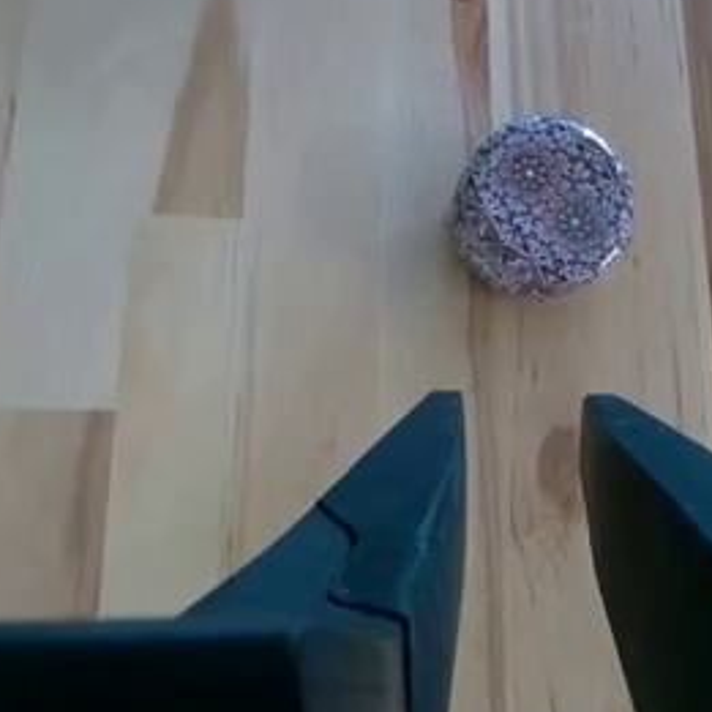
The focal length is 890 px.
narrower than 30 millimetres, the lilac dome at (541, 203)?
no
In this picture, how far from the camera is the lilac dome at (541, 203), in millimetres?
306 millimetres
